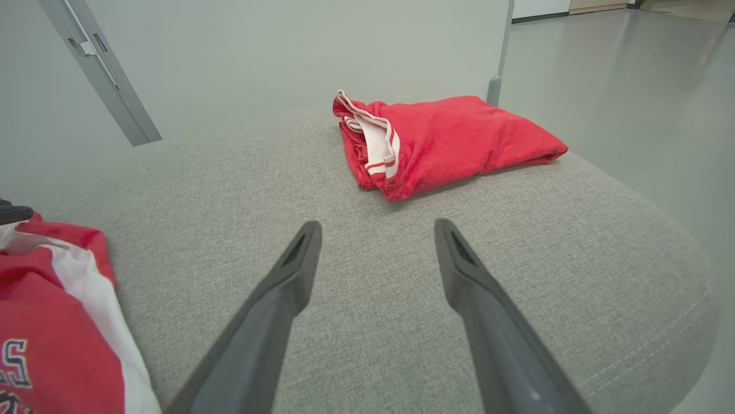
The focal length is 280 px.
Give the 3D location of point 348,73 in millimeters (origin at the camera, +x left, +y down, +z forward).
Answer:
(49, -353, 738)

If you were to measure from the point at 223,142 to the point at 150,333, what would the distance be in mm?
256

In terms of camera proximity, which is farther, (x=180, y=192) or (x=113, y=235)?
(x=180, y=192)

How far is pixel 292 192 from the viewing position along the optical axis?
269 mm

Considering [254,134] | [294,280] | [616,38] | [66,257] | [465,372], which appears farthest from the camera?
[616,38]

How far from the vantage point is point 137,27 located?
0.553 m

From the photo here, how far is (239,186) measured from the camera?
0.281m

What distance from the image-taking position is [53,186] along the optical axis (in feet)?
1.067

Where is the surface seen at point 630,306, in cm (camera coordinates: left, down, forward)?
(-17.7, 6.5, 18.4)

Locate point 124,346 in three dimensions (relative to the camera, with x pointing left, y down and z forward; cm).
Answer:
(14.9, 8.4, 16.9)

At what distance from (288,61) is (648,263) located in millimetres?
735

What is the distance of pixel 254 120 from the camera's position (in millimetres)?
432

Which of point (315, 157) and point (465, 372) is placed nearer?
point (465, 372)

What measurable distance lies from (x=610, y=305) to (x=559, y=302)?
1.35 inches

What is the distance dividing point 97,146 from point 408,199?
80.9cm

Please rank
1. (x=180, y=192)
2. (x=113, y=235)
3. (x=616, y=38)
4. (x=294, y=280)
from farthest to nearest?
1. (x=616, y=38)
2. (x=180, y=192)
3. (x=113, y=235)
4. (x=294, y=280)

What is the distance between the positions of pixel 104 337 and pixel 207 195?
13.8 cm

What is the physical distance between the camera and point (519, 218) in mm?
235

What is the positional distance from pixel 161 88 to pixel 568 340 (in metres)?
0.829

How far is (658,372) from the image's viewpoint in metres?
0.162

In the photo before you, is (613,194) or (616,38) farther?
(616,38)

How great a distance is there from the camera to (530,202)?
247 millimetres

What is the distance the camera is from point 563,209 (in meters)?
0.241
